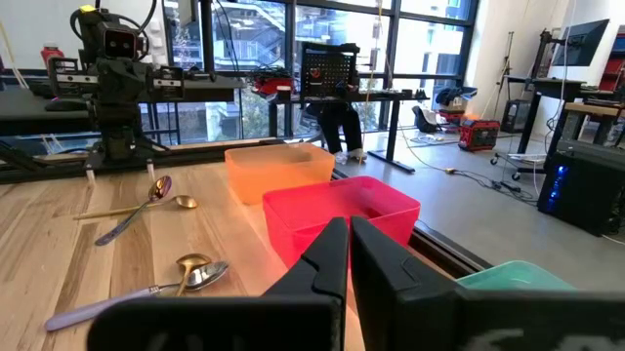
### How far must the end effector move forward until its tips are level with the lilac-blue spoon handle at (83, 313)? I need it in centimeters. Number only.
13.9

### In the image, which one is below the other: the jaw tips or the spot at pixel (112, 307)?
the spot at pixel (112, 307)

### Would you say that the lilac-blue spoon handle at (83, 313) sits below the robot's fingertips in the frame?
yes

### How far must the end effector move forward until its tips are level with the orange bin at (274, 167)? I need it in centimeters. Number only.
41.5

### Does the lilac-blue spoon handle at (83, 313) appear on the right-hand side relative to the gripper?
no

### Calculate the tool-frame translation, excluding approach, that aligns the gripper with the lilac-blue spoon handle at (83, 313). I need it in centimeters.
left by 23.6 and down by 17.3

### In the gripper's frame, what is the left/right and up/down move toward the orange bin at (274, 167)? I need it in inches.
left by 3.3 and down by 4.7

